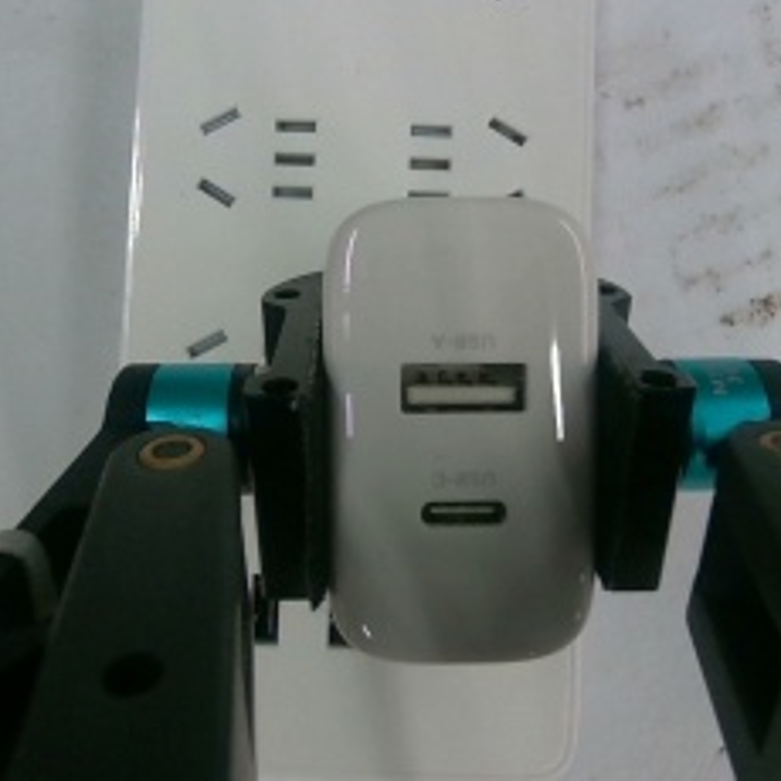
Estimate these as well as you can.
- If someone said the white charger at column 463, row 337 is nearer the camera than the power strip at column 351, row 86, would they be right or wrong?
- Right.
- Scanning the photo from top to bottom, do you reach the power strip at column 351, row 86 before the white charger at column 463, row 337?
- Yes.
